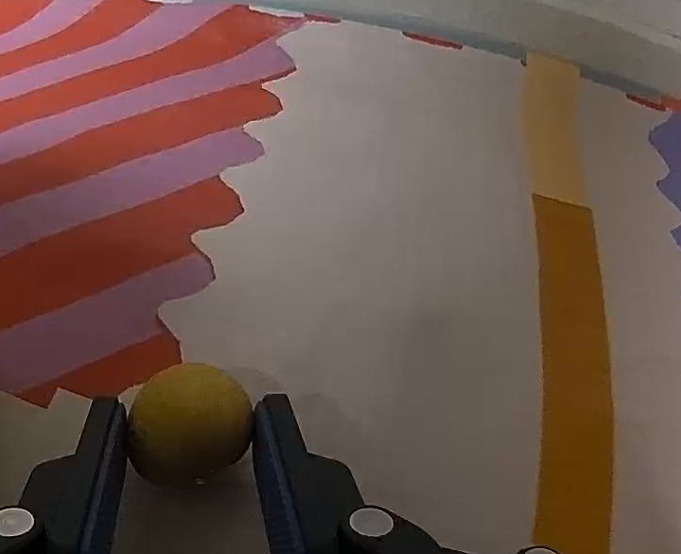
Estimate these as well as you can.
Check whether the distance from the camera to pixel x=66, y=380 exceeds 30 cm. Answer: Nope
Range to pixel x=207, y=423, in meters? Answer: Roughly 0.110 m
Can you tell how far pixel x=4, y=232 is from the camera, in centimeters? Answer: Roughly 15.8 cm
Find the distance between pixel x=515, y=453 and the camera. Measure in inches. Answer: Roughly 5.6 in
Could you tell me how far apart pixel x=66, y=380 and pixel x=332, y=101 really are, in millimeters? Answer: Roughly 141 mm
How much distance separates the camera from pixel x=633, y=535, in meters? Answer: Roughly 0.130 m
